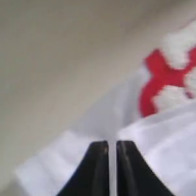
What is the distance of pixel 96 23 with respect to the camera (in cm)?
25.9

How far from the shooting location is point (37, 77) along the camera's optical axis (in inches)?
10.28

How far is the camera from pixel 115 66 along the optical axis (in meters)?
0.241

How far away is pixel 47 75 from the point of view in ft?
0.848

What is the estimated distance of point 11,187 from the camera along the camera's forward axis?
0.237 meters

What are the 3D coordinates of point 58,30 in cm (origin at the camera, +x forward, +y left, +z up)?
(27.0, 3.2, 5.4)

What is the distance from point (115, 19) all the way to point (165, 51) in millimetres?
72

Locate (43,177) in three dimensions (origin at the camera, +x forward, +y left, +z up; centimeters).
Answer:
(23.1, 3.7, -5.5)

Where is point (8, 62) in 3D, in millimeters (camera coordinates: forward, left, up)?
(277, 75, 29)

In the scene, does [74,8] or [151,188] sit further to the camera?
[74,8]

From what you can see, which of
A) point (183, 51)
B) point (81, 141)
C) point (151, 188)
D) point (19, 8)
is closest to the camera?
point (151, 188)

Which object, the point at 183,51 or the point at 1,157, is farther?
the point at 1,157

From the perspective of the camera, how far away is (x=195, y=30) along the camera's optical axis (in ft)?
0.622

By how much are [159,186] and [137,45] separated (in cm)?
16.4

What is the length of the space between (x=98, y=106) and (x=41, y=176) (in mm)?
61

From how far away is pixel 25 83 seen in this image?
263mm

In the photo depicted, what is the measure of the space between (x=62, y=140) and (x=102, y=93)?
4.4 cm

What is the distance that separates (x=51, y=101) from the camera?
0.249 meters

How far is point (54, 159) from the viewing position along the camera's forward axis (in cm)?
23.2

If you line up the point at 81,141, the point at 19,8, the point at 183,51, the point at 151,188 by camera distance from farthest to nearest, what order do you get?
the point at 19,8 > the point at 81,141 > the point at 183,51 > the point at 151,188

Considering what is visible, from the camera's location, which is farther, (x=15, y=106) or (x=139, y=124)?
(x=15, y=106)

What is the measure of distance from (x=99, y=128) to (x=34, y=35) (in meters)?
0.104

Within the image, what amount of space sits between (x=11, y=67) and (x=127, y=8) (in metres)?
0.106
